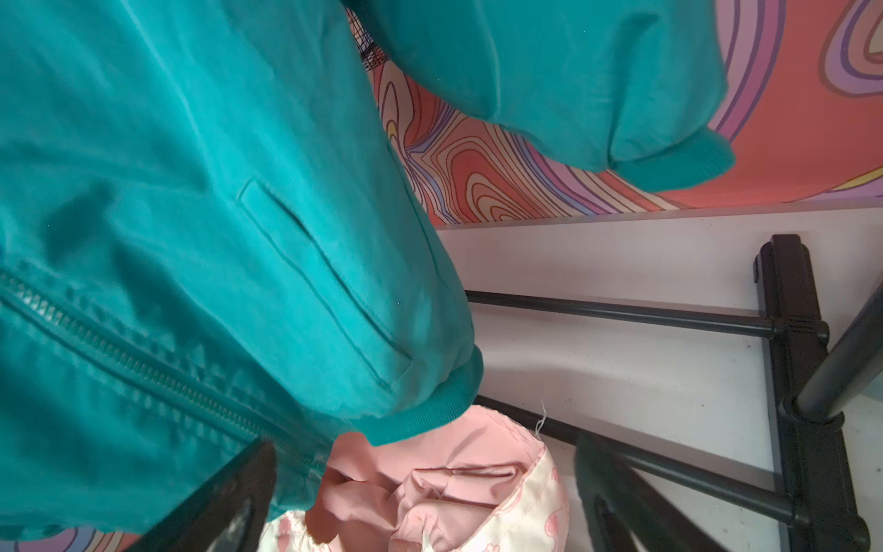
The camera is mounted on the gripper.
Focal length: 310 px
### Do you need to move left to be aligned with the pink jacket located at (454, 497)?
No.

### Tell me whether the pink jacket located at (454, 497) is above or below the gripper axis in the wrist view, and how far. Tell me briefly.
7.9 inches down.

